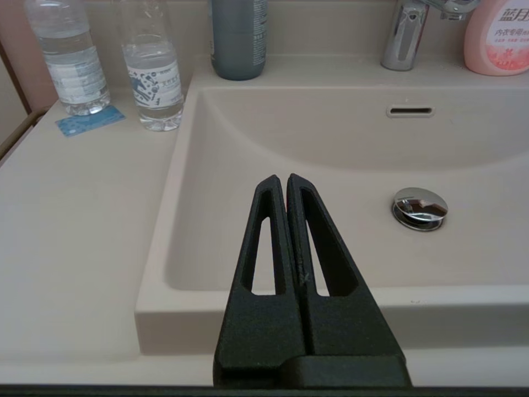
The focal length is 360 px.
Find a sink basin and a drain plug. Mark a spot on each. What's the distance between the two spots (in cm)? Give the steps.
Sink basin: at (431, 273), depth ≈ 38.8 cm
Drain plug: at (419, 210), depth ≈ 44.8 cm
Difference in the image plane ≈ 7.0 cm
Depth difference = 44.8 − 38.8 = 6.0 cm
Total distance = √(difference in the image plane² + depth difference²) = √(7.0² + 6.0²) = 9.2 cm
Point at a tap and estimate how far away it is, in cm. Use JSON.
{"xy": [394, 57], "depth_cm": 49.5}
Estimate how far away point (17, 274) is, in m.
0.309
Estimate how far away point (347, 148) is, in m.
0.504
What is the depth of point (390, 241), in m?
0.423
